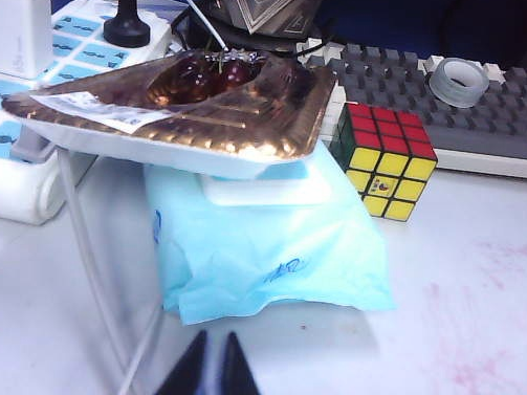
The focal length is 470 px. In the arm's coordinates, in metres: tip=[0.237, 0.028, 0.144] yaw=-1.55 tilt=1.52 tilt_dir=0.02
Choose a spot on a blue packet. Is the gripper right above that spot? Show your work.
Blue packet: at (266, 248)
Spot straight below the gripper: below the picture
Offset right in the picture ≈ 0.023 m
Offset up in the picture ≈ 0.109 m
Picture right, in the arm's axes = (cos(yaw), sin(yaw)) = (cos(-1.55), sin(-1.55)) = (0.021, -1.000)
Picture up, in the arm's axes = (-sin(yaw), cos(yaw)) = (1.000, 0.021)
Move = offset right × picture right + offset up × picture up = 0.023 × (0.021, -1.000) + 0.109 × (1.000, 0.021) = (0.109, -0.021) m
New position = tip + move = (0.237, 0.028) + (0.109, -0.021) = (0.346, 0.007) m
Distance to move = √(0.109² + (-0.021)²) = 0.111 m
Lined up (within 0.02 m)? 0.111 ≥ 0.02, so no
